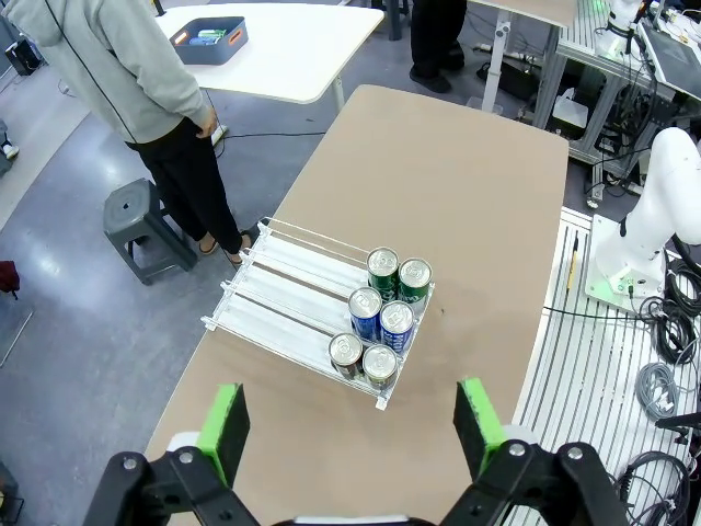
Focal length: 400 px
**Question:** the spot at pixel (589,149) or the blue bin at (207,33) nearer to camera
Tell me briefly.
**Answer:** the blue bin at (207,33)

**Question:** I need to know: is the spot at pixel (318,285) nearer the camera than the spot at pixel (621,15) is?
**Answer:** Yes.

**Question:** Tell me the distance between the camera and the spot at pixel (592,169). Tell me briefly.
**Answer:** Its depth is about 194.2 cm.

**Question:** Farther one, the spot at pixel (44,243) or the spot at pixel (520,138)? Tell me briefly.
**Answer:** It's the spot at pixel (44,243).

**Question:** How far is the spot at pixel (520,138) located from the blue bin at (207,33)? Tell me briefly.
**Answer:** Somewhere around 117.3 cm.

